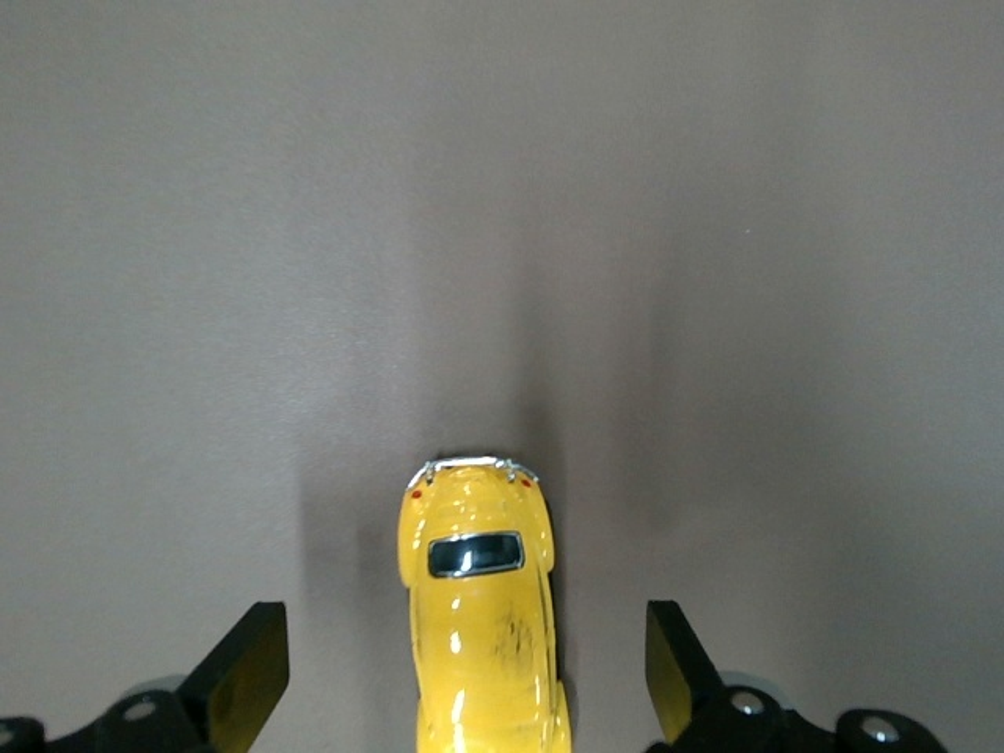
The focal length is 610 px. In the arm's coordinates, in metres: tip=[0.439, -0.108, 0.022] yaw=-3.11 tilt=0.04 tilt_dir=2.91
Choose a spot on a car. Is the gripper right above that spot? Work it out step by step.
Car: at (479, 612)
Where the gripper would land: (468, 613)
Error right in the image: about 0.003 m
Error up in the image: about 0.003 m
Image right, in the arm's axes = (cos(yaw), sin(yaw)) = (cos(-3.11), sin(-3.11)) = (-1.000, -0.032)
Image up, in the arm's axes = (-sin(yaw), cos(yaw)) = (0.032, -1.000)
Move = error right * image right + error up * image up = 0.003 * (-1.000, -0.032) + 0.003 * (0.032, -1.000) = (-0.003, -0.003) m
Target = tip + move = (0.439, -0.108) + (-0.003, -0.003) = (0.436, -0.111) m
Distance to move = sqrt((-0.003)^2 + (-0.003)^2) = 0.004 m
Lined up (within 0.02 m)? 0.004 < 0.02, so yes
